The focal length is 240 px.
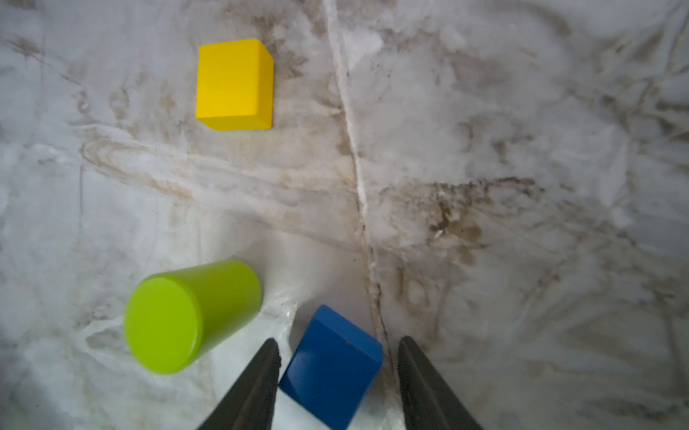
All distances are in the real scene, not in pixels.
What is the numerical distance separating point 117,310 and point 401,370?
5.67 inches

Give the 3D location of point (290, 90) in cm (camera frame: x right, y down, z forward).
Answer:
(-2.3, -5.3, 11.2)

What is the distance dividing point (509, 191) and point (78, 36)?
23.7cm

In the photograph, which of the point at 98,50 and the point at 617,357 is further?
the point at 98,50

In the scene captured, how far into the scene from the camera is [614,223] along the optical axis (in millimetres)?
87

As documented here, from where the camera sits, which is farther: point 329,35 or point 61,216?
point 61,216

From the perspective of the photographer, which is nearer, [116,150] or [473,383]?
[473,383]

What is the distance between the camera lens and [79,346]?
5.11 inches

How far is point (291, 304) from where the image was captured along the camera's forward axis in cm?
10.8

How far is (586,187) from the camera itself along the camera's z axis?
3.49 inches

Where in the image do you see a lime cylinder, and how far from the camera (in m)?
(186, 316), 0.075 m

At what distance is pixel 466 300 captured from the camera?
0.311ft

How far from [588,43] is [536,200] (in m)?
0.058

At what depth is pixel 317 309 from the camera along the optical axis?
0.106m

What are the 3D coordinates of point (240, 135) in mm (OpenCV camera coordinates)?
(-48, -35, 116)

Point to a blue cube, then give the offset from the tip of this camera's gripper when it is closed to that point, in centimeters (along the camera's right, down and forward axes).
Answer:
[332, 364], offset (-0.2, 0.2, -0.6)

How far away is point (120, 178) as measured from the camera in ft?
0.422

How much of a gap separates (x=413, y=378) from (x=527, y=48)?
0.398 feet

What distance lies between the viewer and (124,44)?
0.432ft
